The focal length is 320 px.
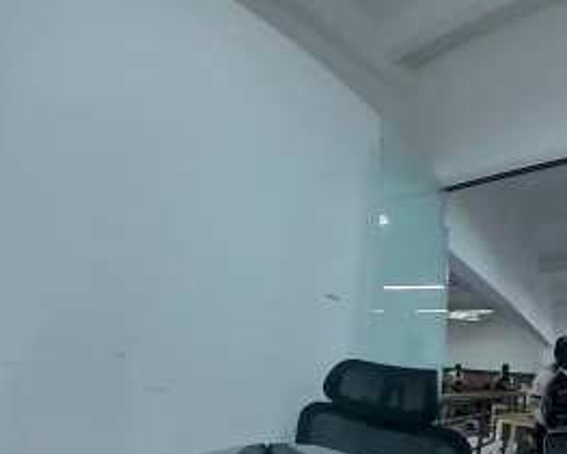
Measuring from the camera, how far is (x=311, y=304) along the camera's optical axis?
133.1 centimetres

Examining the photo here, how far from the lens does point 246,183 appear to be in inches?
49.14

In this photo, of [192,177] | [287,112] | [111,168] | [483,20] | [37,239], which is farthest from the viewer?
[483,20]

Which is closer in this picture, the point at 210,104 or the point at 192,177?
the point at 192,177

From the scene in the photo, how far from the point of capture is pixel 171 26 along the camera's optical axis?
1199 mm

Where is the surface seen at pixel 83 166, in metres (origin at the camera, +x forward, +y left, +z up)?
(0.870, 0.579, 0.195)

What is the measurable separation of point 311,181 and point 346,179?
0.265 metres

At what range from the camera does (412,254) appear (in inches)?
75.11

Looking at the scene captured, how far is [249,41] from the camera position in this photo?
1.462m

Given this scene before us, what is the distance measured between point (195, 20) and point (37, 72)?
699 mm

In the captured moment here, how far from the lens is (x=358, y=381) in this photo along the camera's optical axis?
0.979m

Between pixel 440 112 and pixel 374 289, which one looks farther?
pixel 440 112

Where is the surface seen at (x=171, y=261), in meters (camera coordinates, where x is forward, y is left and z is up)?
(0.979, 0.350, -0.102)

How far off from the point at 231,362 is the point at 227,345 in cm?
6.3

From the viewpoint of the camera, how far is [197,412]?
0.900 metres

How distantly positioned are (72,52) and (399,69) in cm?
280.3

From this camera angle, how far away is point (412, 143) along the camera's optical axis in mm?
2054

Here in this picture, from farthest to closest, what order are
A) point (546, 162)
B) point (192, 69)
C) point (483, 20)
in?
point (483, 20), point (546, 162), point (192, 69)

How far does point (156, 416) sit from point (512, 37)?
3.712 metres

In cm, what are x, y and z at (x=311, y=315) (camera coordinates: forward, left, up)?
(131.7, -11.9, -36.6)

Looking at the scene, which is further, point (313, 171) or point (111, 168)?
point (313, 171)

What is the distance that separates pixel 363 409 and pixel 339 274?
2.203ft

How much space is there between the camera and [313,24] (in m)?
2.294
